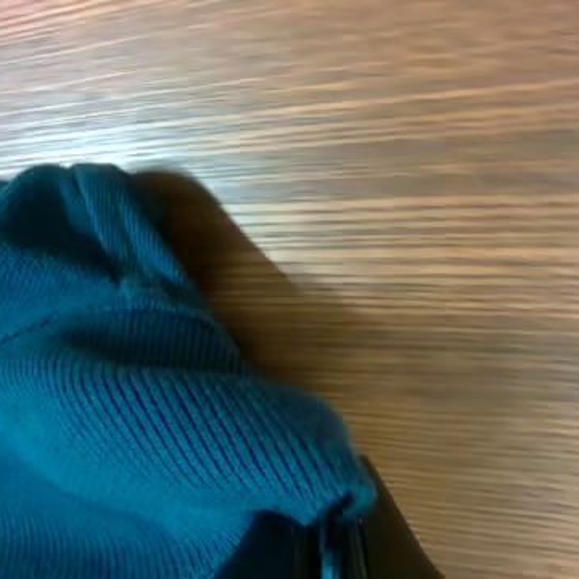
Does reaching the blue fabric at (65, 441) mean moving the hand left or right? Left
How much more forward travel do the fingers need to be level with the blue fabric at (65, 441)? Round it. 1 cm
